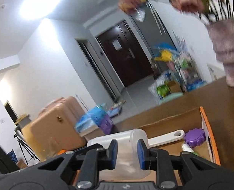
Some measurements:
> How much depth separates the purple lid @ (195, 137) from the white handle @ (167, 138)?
2.1 inches
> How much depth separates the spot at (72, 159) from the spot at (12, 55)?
111.6 inches
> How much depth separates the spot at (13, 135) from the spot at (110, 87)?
69.7 inches
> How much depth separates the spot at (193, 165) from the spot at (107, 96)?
141.3 inches
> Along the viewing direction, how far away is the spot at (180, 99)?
21.2 inches
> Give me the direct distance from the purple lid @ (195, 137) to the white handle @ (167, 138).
3.1 inches
